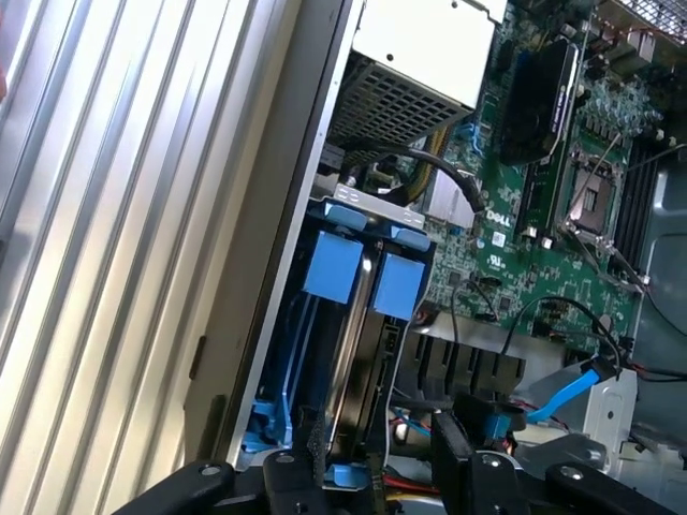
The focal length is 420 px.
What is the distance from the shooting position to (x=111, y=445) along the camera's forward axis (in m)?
0.29

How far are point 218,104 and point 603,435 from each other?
0.38 m

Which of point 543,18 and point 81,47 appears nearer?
point 81,47

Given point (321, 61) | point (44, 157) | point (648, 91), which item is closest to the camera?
point (321, 61)

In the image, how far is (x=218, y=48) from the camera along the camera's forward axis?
31.5cm

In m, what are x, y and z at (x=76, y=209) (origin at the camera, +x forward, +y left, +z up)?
(0.282, 0.179, 0.036)

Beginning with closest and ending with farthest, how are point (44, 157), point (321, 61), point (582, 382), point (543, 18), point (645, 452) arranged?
1. point (321, 61)
2. point (582, 382)
3. point (44, 157)
4. point (645, 452)
5. point (543, 18)

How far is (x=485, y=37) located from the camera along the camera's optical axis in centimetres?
19.1

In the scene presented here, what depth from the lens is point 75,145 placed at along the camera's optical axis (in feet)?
0.92

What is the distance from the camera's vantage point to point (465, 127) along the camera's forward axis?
35.1 cm

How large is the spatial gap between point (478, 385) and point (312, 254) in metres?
0.17

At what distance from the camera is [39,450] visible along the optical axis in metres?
0.27

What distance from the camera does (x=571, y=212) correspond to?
1.320 ft

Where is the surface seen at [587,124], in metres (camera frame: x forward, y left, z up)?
(0.406, -0.238, 0.134)

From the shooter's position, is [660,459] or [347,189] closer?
[347,189]

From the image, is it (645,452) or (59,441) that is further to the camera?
(645,452)

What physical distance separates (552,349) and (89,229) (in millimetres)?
415

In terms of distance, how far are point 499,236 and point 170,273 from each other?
276mm

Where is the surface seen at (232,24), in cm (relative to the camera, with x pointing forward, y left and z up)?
(31.9, 8.4, 18.2)

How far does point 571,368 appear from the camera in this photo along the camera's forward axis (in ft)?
1.07

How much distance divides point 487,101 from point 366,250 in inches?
10.05

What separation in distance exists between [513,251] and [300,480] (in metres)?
0.34

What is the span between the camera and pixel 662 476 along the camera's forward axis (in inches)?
12.90
